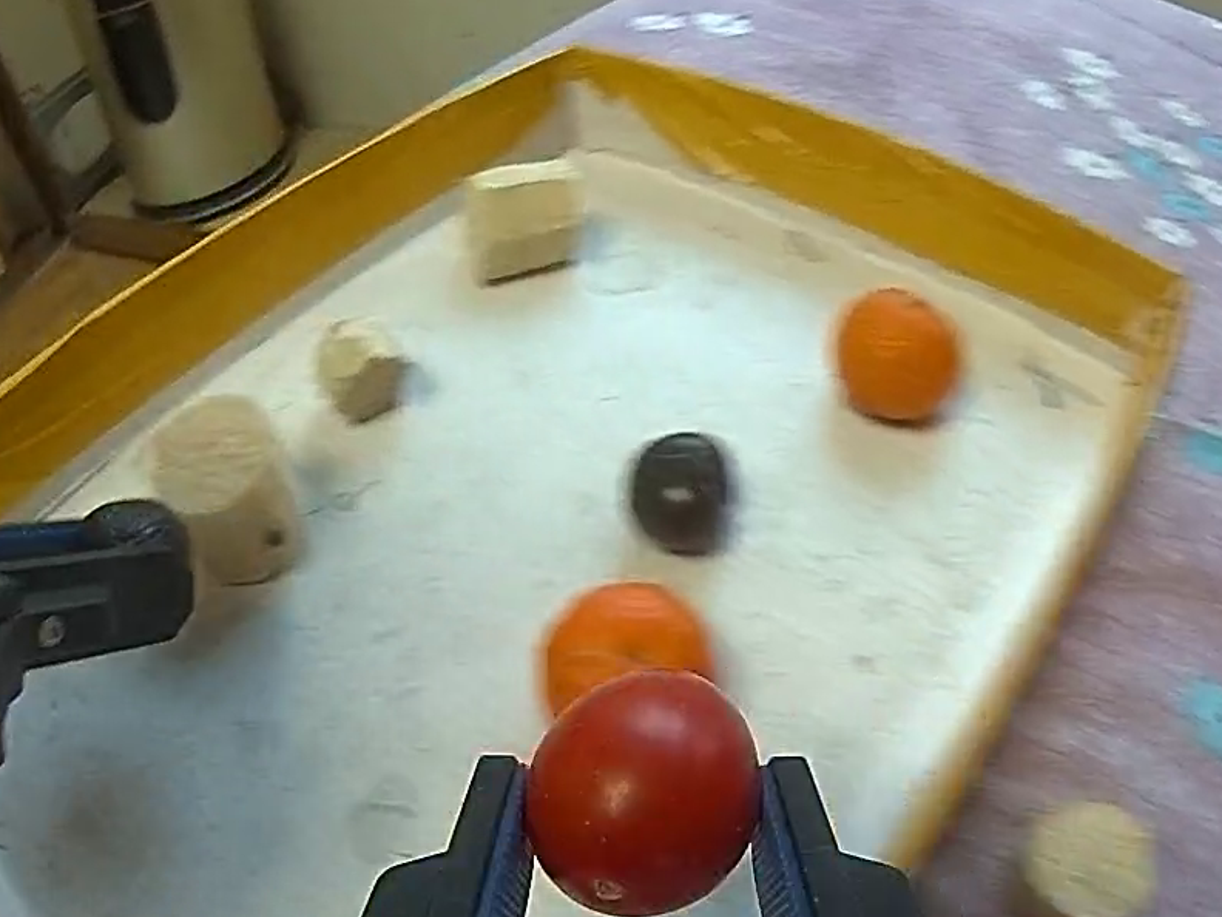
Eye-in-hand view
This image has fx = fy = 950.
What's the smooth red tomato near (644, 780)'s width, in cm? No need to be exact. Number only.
3
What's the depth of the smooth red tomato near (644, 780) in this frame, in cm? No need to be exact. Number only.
11
